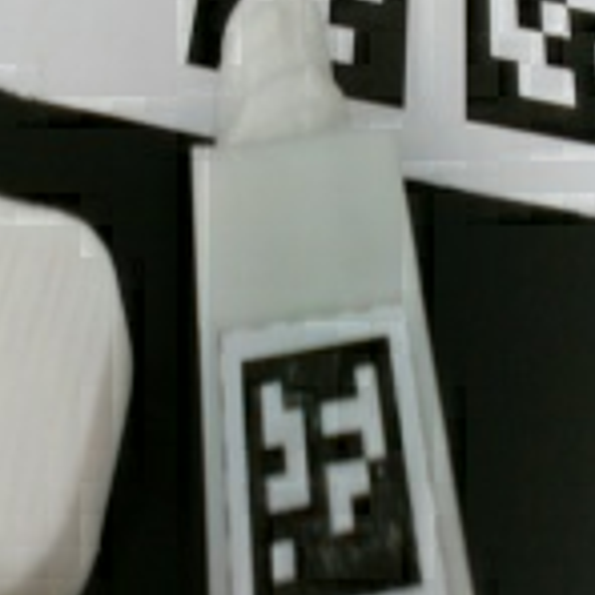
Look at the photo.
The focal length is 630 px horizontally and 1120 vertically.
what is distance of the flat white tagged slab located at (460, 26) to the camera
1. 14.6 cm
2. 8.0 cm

1.

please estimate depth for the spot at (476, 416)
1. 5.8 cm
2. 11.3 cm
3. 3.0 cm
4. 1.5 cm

2.

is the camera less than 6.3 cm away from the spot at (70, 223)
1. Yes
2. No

2.

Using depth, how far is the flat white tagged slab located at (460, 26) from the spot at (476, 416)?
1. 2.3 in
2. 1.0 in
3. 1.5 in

1.

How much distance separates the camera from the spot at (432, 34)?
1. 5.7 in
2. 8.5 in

1.

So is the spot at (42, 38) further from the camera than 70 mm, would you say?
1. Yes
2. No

1.

